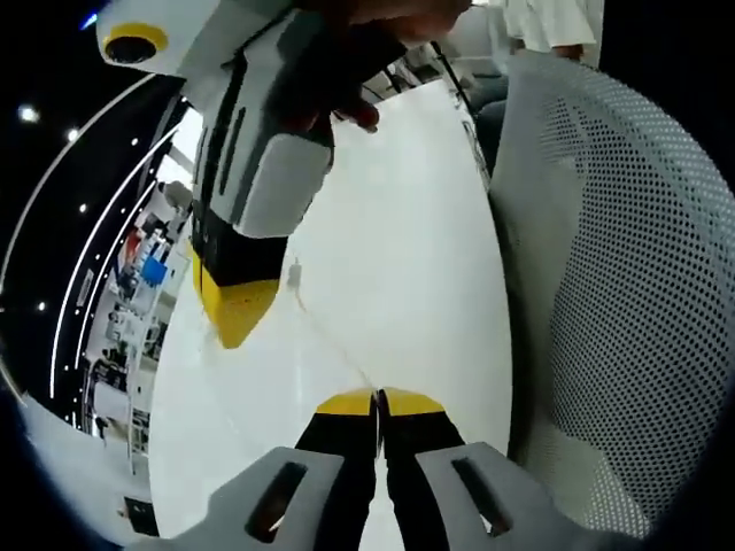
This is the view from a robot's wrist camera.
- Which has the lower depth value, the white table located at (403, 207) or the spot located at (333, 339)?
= spot located at (333, 339)
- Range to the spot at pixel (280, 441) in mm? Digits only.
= 231
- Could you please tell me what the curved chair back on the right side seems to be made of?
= It seems to be made of a light grey mesh with many small holes.
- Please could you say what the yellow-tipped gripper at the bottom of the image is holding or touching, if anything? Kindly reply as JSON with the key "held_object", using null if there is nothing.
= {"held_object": "thin, light-coloured cord"}
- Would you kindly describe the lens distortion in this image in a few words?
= Strong, fisheye-like curving
